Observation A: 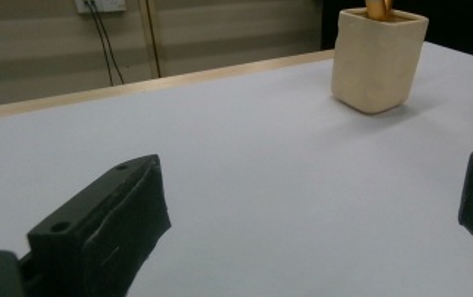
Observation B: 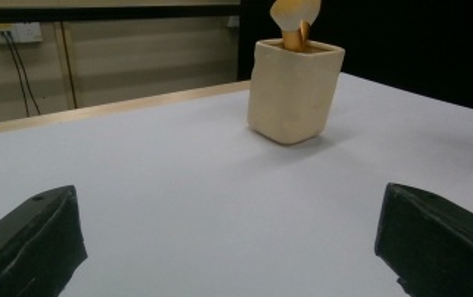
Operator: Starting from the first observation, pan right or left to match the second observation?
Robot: Right.
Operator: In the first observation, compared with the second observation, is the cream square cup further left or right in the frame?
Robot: Right.
